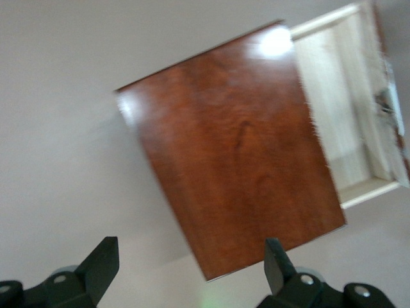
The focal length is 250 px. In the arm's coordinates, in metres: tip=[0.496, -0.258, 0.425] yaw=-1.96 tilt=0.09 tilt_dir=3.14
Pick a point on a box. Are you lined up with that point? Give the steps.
Box: at (234, 179)
Going straight down, the gripper lands at: (195, 172)
Gap right in the picture ~ 0.061 m
Gap up in the picture ~ -0.012 m
Picture right, in the arm's axes = (cos(yaw), sin(yaw)) = (cos(-1.96), sin(-1.96)) = (-0.379, -0.925)
Picture up, in the arm's axes = (-sin(yaw), cos(yaw)) = (0.925, -0.379)
Move = gap right * picture right + gap up * picture up = 0.061 * (-0.379, -0.925) + (-0.012) * (0.925, -0.379) = (-0.034, -0.052) m
Target = tip + move = (0.496, -0.258) + (-0.034, -0.052) = (0.462, -0.310) m
Length of the move = sqrt((-0.034)**2 + (-0.052)**2) = 0.062 m
Lined up (within 0.02 m)? 0.062 >= 0.02, so no
